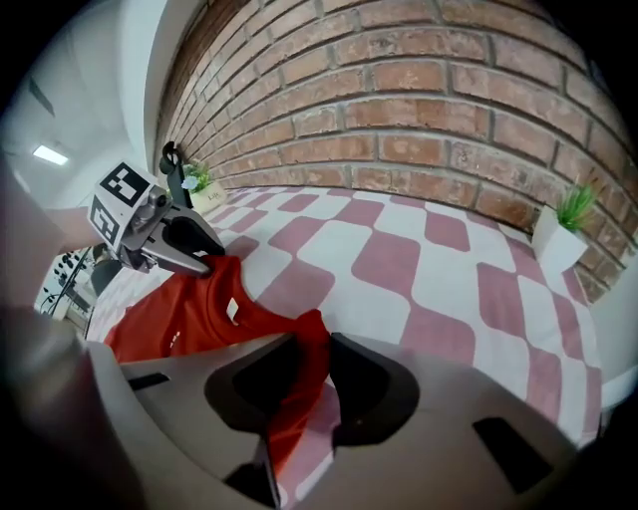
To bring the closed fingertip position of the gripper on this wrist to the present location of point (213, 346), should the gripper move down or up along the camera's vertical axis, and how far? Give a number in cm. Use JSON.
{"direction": "down", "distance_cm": 3.0}

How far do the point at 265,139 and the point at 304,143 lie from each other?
13.0 centimetres

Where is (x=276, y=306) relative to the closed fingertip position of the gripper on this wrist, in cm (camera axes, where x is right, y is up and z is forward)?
(-3.0, 0.7, 3.7)

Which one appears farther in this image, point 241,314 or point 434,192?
point 434,192

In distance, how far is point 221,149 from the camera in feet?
1.459

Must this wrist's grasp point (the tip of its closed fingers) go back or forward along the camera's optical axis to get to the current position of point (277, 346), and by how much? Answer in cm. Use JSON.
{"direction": "back", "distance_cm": 3.0}

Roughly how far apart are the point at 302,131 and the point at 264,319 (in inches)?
14.10

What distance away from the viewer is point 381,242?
0.576 ft

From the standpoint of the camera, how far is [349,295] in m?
0.136

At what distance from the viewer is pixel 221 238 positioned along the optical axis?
0.272 metres

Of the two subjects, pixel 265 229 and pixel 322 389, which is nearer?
pixel 322 389

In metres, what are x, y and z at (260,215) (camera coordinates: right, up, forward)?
(-0.113, 0.094, 0.302)

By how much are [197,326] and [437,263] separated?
263 millimetres

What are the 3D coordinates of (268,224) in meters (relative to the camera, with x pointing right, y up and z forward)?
(-0.083, 0.065, 0.264)

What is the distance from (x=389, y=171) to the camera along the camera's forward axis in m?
0.234

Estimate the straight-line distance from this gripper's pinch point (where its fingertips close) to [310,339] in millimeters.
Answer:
7

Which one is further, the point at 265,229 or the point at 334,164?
the point at 334,164

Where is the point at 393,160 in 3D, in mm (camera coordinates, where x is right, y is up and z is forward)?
(138, 174, 217)

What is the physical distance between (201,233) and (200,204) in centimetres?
33.4

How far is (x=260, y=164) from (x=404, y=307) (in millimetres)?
499

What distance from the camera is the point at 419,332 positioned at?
98 millimetres

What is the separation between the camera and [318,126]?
0.241 m

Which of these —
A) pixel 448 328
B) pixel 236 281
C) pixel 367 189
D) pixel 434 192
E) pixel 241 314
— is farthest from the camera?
pixel 367 189

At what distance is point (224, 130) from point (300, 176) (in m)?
0.346

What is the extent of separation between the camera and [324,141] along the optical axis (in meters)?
0.261

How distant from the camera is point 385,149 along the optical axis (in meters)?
0.212

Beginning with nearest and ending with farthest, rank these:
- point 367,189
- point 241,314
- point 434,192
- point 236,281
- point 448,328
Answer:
point 448,328 < point 241,314 < point 236,281 < point 434,192 < point 367,189
